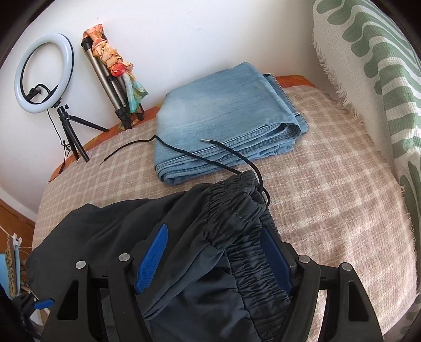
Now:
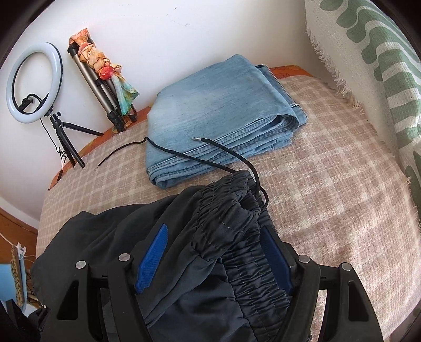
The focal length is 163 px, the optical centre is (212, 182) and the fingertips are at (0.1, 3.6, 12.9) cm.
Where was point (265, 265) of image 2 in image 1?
[266, 258]
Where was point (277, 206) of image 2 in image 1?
[278, 206]
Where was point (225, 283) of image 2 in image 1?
[229, 274]
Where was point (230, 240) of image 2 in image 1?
[240, 229]
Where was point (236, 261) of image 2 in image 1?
[239, 254]
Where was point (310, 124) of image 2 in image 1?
[311, 132]
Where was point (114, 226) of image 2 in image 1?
[119, 220]
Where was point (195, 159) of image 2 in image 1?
[203, 159]
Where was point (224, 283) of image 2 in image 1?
[228, 274]
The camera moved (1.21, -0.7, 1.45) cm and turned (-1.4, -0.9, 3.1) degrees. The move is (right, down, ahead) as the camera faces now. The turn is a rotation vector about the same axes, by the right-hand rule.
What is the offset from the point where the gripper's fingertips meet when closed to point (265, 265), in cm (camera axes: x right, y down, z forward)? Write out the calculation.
Same point in image 1: (266, 258)
Lens distortion: too large to triangulate
Estimated depth ≈ 13.8 cm
Right of the camera ≈ 5.2 cm
Down from the camera ≈ 8.1 cm
From the fingertips = (right, down, depth) - fingertips = (5.2, 8.1, 13.8) - (0.1, 3.6, 12.9) = (5.1, 4.5, 0.9) cm
Would the fingertips close on that exact spot? no
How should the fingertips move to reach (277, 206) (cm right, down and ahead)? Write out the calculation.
Same point in image 1: (278, 206)
Lens distortion: small
Corrected for the turn = (278, 206) rotated by (1.4, 0.9, -3.1) degrees = (282, 198)
Shift in y = 198 - 206 = -8 px, too small to triangulate
Estimated depth ≈ 18.1 cm
Right of the camera ≈ 7.7 cm
Down from the camera ≈ 2.9 cm
From the fingertips = (right, down, depth) - fingertips = (7.7, 2.9, 18.1) - (0.1, 3.6, 12.9) = (7.6, -0.7, 5.2) cm
Would the fingertips close on that exact spot? no
